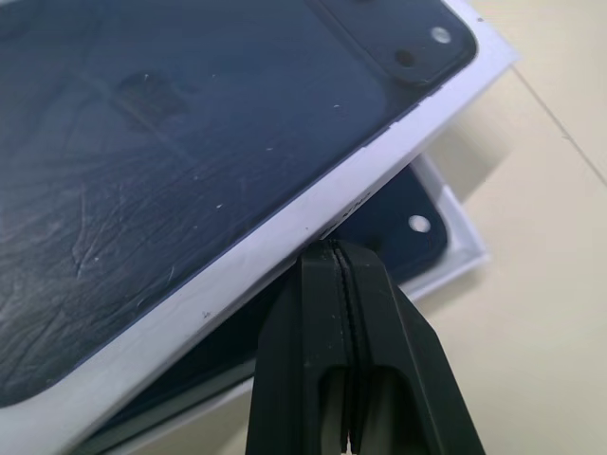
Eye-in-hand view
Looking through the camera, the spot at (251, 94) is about 10 cm away.
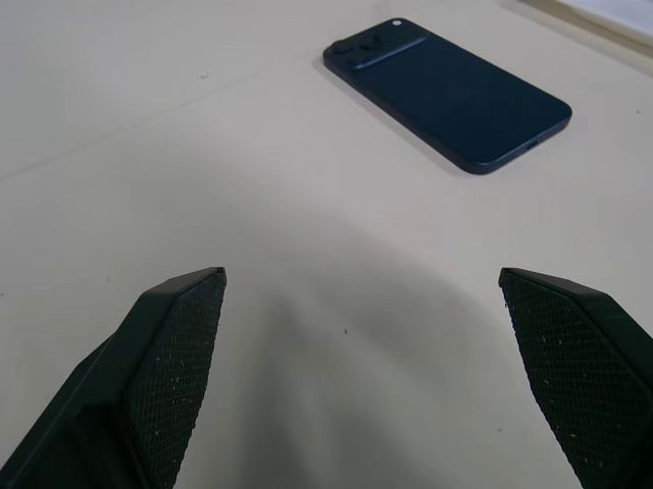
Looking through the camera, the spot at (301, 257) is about 17 cm away.
